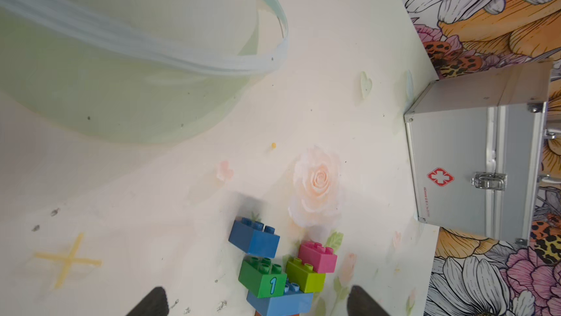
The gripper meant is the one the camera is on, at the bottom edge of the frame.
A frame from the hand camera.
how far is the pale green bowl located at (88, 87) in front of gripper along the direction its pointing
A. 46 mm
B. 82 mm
B
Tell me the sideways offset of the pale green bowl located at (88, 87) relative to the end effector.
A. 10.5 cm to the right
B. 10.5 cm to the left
B
